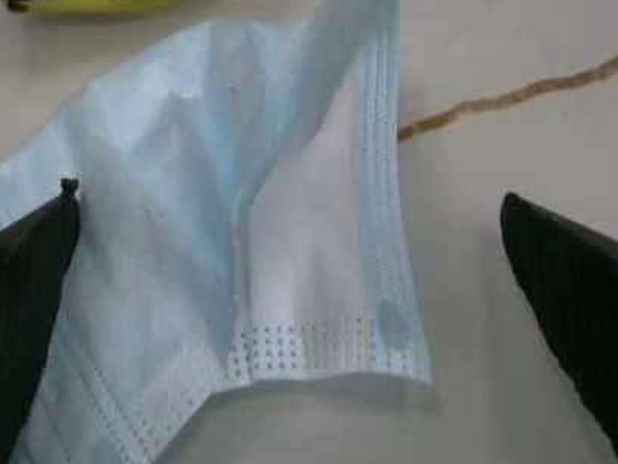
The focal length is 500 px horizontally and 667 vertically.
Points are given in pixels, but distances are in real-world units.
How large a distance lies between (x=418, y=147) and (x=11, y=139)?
5.20 inches

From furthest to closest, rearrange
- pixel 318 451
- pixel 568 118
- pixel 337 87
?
pixel 568 118 → pixel 337 87 → pixel 318 451

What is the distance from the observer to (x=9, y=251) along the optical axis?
82 millimetres

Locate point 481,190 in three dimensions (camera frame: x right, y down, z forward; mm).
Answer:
(48, -9, 148)

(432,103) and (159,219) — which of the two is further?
(432,103)

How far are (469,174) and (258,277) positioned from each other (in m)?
0.07

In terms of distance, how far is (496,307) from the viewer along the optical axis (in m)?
0.13

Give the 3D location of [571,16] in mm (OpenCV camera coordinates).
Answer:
(94, -59, 192)

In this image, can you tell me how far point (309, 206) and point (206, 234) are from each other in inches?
0.99

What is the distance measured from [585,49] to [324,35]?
10.0 cm

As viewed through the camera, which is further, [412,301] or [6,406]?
[412,301]

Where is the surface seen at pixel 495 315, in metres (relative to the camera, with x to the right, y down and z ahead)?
(0.044, 0.015, 0.128)

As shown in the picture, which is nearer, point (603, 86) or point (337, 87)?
point (337, 87)

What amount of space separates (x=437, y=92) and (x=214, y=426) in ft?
0.36

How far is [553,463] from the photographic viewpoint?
111 millimetres

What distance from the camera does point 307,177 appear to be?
124 mm

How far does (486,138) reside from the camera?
159 millimetres

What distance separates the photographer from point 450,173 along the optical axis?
15.1cm

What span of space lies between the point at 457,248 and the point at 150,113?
0.09 meters

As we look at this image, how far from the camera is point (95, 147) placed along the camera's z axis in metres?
0.12

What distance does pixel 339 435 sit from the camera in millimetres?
111

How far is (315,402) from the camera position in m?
0.11

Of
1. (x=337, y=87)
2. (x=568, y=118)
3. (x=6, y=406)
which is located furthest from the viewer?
(x=568, y=118)
